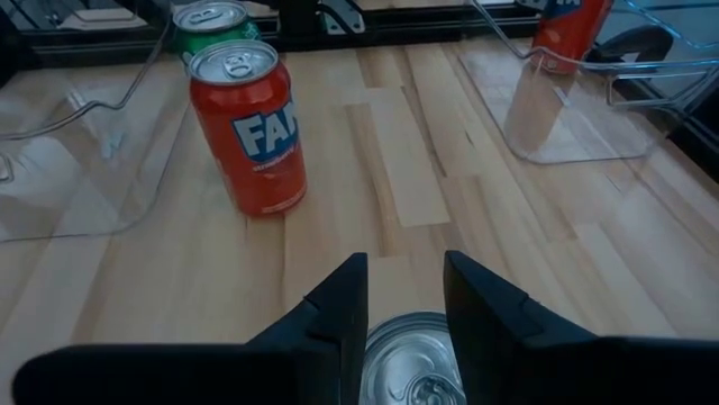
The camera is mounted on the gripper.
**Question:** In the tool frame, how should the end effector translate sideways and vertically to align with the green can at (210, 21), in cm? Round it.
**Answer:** left by 12 and up by 9

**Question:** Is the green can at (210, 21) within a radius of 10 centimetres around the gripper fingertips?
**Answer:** no

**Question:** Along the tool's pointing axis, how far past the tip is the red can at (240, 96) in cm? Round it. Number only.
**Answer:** 13

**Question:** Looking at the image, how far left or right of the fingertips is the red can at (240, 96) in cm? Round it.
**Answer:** left by 8

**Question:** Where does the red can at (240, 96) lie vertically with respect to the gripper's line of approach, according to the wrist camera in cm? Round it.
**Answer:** up by 4

